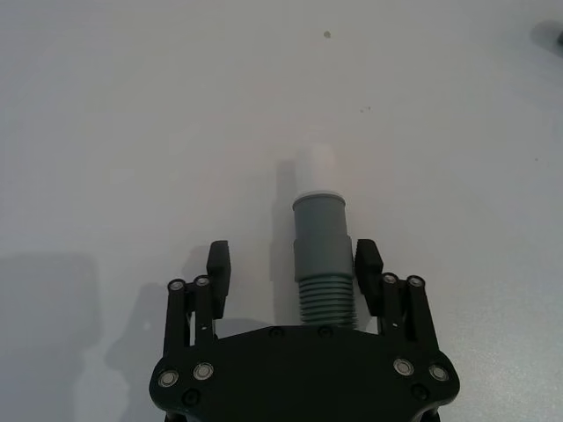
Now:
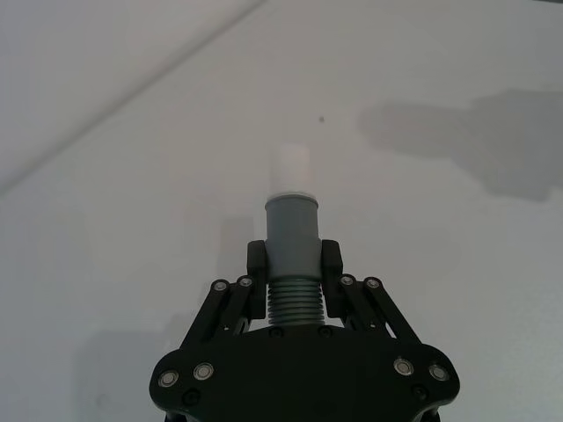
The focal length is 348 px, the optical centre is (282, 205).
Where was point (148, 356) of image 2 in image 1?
[92, 302]
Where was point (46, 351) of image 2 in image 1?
out of view
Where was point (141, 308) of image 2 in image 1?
[89, 244]
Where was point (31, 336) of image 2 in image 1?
out of view
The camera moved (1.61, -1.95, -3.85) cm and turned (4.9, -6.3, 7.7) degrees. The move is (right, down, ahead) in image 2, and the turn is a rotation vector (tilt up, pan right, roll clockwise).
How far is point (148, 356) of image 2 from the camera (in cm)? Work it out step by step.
Same point in image 1: (92, 302)
Lens distortion: small
With the camera's turn undone = (92, 302) rotated by (-4.9, 6.3, -7.7) degrees = (150, 351)
Disparity in y = 351 - 356 = -5 px, too small to triangulate
Depth by eye ≈ 21.7 cm
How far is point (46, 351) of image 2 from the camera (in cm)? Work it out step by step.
Same point in image 1: out of view, so can't triangulate
Depth by eye ≈ 22.7 cm
